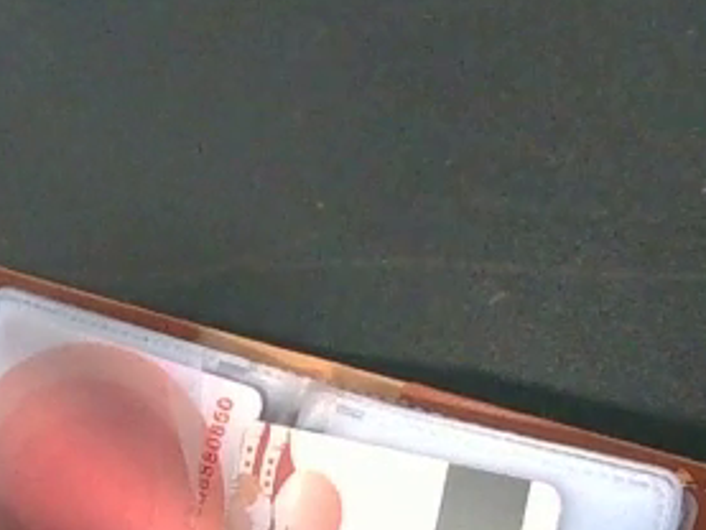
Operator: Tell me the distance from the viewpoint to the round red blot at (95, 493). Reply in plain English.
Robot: It's roughly 16.4 centimeters from the lens.
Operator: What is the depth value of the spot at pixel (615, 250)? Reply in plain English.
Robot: Maybe 14.8 centimeters.
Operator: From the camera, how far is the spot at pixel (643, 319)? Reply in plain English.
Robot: Estimated at 14.3 centimeters.
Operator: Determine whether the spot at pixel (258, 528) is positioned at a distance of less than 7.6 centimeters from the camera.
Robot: no
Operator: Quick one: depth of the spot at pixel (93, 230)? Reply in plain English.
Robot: Roughly 19.3 centimeters from the viewpoint.
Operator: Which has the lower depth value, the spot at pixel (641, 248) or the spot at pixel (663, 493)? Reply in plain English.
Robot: It's the spot at pixel (663, 493).
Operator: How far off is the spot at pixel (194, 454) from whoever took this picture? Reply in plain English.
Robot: Its depth is about 16.0 centimeters.
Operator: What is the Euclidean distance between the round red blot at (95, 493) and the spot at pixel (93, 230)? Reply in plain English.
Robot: Best guess: 5.2 centimeters.
